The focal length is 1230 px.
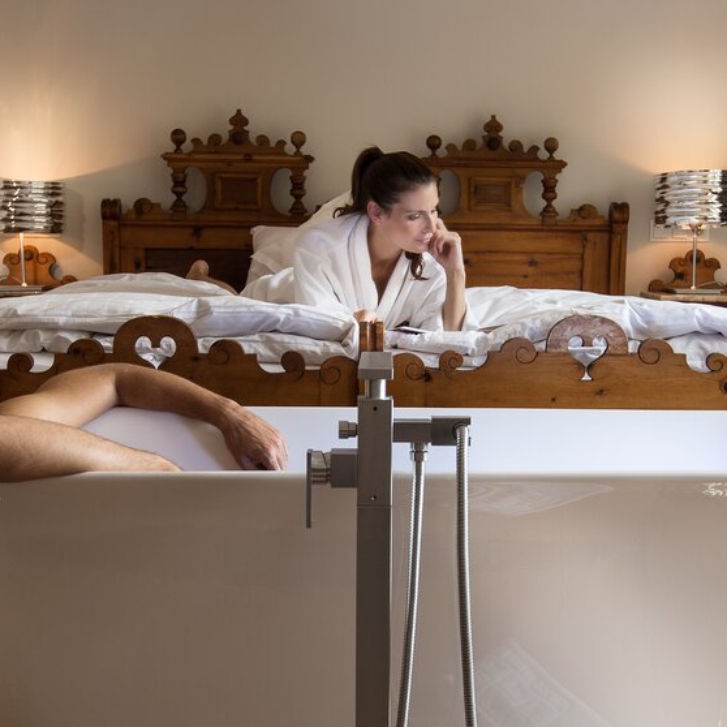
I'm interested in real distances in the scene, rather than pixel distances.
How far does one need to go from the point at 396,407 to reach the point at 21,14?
9.51 feet

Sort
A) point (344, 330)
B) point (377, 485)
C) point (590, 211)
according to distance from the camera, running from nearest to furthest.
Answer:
point (377, 485), point (344, 330), point (590, 211)

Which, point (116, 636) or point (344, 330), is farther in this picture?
point (344, 330)

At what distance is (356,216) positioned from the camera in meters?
3.35

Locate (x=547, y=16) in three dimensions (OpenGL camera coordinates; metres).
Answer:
(0.69, 1.30, -4.71)

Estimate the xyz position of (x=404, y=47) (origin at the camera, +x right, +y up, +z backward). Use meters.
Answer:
(0.16, 1.18, -4.72)

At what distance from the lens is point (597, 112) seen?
4.75 m

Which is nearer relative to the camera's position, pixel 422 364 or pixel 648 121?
pixel 422 364

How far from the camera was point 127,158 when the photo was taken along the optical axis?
4765 millimetres

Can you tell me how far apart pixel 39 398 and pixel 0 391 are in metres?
0.87

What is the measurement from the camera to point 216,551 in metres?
1.63

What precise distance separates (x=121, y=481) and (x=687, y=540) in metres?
0.75

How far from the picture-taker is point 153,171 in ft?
15.7

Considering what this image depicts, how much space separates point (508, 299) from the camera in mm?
3415

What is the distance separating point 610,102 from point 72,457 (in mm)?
3583

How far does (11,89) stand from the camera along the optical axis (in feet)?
15.6

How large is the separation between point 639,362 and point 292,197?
223cm

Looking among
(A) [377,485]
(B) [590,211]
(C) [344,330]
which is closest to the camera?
(A) [377,485]

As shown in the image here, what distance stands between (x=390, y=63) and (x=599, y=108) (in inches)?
32.1

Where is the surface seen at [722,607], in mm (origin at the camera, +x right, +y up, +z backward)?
(491, -333, -1647)

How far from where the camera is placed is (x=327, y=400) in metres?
2.75

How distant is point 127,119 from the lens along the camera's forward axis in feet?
15.6
